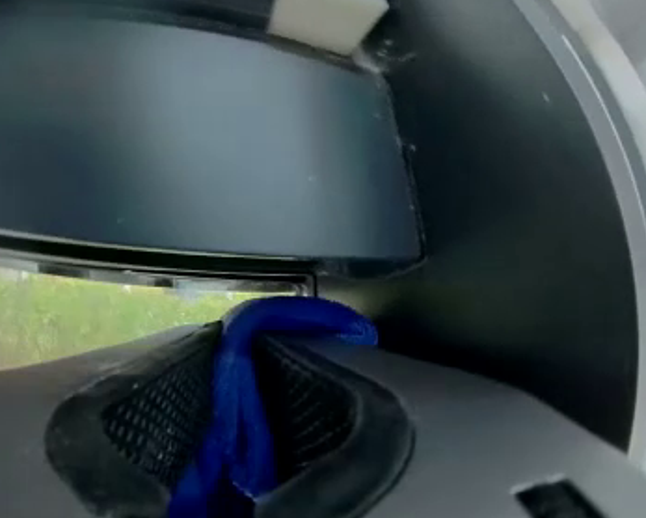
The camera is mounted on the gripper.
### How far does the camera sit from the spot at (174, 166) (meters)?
0.053 meters

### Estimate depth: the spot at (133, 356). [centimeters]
7.0 centimeters

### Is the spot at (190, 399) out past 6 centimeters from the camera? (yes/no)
yes

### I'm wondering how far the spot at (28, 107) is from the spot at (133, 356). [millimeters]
75 millimeters

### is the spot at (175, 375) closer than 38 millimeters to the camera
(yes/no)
no

